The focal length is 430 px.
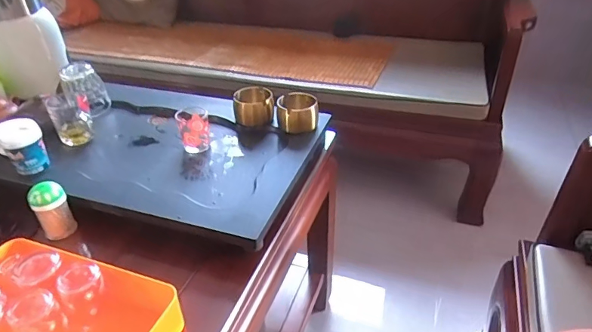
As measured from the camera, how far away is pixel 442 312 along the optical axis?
1138 mm

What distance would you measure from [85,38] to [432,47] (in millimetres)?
1413

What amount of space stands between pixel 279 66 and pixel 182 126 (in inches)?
34.23

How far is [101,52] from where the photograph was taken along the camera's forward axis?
165.0cm

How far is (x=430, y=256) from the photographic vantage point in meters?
1.407

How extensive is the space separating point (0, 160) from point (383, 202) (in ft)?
3.508

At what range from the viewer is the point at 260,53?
161.5 cm

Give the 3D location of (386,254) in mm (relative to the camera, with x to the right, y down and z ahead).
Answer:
(295, 290, 1423)

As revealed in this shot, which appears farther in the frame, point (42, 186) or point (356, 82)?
point (356, 82)

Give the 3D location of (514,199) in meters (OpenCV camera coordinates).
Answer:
(0.670, 0.103, 1.333)

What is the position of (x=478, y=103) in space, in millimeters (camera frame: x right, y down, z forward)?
(513, -175, 1224)

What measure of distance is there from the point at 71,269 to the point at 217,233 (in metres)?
0.186

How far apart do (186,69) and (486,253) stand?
1162mm

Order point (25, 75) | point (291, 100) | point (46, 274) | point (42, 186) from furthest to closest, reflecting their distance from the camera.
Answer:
point (25, 75) → point (291, 100) → point (42, 186) → point (46, 274)

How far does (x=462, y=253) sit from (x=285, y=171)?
90.9cm

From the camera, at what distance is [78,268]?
1.777 feet

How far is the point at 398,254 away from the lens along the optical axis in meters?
1.421

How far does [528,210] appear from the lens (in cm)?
134.6

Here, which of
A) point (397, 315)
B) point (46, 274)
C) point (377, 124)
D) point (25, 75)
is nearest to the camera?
point (46, 274)

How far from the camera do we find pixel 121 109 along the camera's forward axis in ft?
3.037

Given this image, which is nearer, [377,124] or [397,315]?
[397,315]

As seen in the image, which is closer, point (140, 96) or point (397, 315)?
point (140, 96)

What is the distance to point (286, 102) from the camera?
2.728ft
